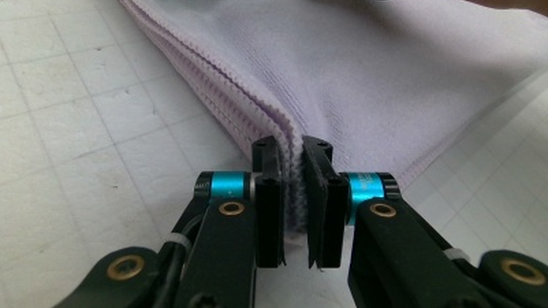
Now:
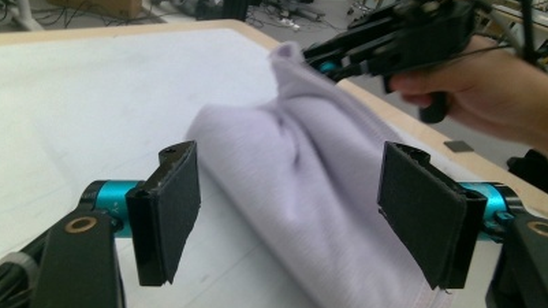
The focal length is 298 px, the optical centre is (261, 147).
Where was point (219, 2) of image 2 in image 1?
out of view
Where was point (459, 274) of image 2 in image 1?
on the gripper
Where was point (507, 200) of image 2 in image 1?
on the gripper
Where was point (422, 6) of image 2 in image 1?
out of view
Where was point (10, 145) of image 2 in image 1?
out of view
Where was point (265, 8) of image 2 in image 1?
out of view
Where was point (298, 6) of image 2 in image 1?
out of view
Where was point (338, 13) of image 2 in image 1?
out of view
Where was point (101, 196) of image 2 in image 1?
on the gripper
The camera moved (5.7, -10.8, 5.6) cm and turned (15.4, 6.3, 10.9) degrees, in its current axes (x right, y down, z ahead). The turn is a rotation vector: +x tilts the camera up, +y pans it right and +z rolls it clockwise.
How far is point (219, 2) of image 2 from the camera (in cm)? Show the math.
Match in image 1: out of view, so can't triangulate
Estimated depth ≈ 226.2 cm
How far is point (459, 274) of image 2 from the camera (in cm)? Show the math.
Match in image 1: it moves with the camera, so can't triangulate
Estimated depth ≈ 6.9 cm
